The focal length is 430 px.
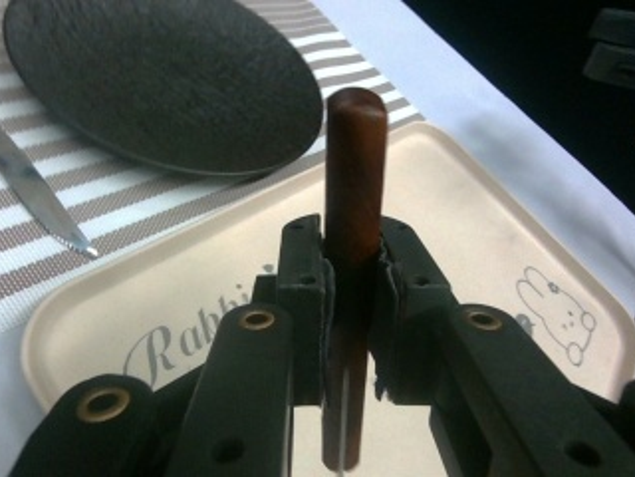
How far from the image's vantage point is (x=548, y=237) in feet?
1.287

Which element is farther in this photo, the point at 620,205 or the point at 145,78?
the point at 620,205

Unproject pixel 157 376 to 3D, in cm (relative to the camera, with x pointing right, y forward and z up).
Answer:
(-7.2, 19.1, -6.2)

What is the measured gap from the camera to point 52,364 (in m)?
0.176

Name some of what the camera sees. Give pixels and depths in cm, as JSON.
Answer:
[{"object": "handle", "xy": [354, 187], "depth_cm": 8.4}]

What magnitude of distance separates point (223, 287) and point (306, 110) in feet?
0.524

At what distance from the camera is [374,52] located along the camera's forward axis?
470 millimetres

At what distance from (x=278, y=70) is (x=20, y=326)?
25.7 cm

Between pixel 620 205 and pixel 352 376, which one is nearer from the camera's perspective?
pixel 352 376

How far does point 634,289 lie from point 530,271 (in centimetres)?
14.3

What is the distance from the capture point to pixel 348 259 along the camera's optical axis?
91 millimetres

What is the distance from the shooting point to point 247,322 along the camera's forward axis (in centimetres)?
7.1

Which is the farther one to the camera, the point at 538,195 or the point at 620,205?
the point at 620,205

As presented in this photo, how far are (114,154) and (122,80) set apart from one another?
0.058 metres

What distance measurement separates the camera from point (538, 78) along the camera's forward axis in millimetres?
766

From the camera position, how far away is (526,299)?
1.133 ft

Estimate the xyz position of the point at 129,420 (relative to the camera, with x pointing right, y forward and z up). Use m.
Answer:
(-0.024, 0.053, -0.023)

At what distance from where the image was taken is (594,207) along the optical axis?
0.491m
